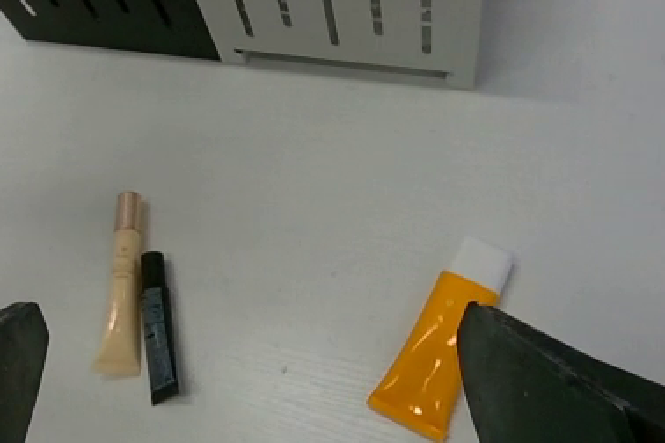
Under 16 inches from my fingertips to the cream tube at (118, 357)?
yes
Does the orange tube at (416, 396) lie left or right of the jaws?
right
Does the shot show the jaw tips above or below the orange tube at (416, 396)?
above
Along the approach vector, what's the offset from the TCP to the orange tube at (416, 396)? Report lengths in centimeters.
9.7
